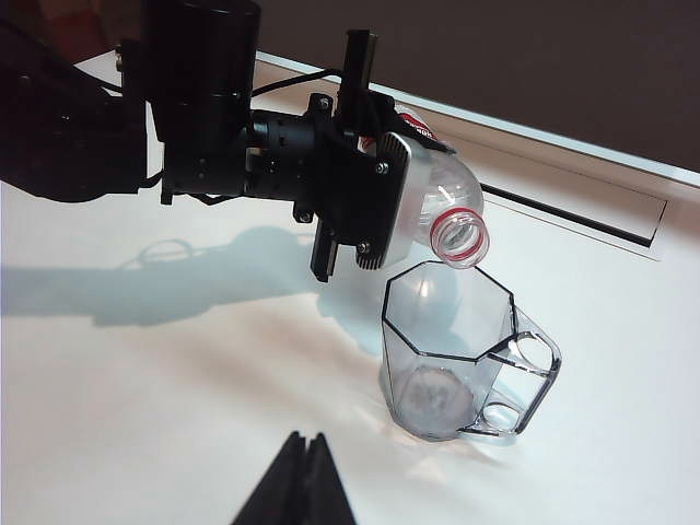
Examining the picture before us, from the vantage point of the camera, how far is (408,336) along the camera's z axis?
0.346 metres

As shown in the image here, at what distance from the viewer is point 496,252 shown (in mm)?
482

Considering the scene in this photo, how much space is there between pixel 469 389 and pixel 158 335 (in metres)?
0.257

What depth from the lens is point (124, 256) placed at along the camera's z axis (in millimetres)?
480

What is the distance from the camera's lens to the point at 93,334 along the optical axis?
16.15 inches

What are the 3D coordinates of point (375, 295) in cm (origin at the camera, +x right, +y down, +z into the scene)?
(1.7, 3.1, 44.1)

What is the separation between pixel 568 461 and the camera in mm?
330

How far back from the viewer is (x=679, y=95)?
20.06 inches

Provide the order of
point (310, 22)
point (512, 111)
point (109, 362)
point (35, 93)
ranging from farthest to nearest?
1. point (310, 22)
2. point (512, 111)
3. point (109, 362)
4. point (35, 93)

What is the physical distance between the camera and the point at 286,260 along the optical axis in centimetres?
47.5

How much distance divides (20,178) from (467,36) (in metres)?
0.506

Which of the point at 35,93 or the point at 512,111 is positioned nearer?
the point at 35,93

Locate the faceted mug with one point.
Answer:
(448, 350)

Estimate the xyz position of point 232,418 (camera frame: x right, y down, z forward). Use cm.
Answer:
(-8.8, 11.2, 35.4)

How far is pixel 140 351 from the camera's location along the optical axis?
39.7cm

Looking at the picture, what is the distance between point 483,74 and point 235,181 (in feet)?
1.396

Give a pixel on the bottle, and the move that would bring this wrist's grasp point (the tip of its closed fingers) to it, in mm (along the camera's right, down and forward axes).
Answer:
[451, 213], offset (61, -63, 176)

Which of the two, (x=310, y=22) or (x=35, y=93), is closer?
(x=35, y=93)

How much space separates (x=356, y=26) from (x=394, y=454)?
0.568 meters
